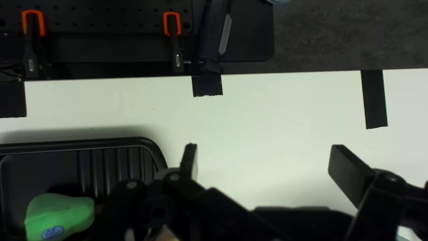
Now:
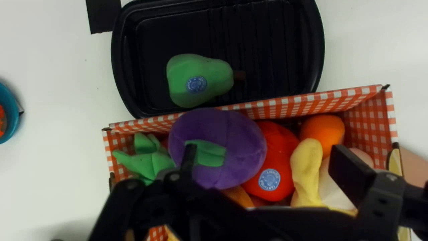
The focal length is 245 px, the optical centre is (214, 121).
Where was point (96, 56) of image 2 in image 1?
out of view
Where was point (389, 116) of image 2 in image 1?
out of view
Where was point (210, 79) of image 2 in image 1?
[68, 225]
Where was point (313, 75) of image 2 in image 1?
hidden
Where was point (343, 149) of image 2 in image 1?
on the gripper
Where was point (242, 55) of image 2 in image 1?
[107, 188]
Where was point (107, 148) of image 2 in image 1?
out of view
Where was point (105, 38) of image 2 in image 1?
out of view
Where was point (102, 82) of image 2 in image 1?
out of view
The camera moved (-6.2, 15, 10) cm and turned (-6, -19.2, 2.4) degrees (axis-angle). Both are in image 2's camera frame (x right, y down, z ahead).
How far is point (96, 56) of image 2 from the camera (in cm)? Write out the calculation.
Match in image 1: out of view, so can't triangulate
Estimated depth ≈ 34.3 cm
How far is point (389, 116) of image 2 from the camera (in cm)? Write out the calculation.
Match in image 1: out of view, so can't triangulate
Estimated depth ≈ 19.9 cm
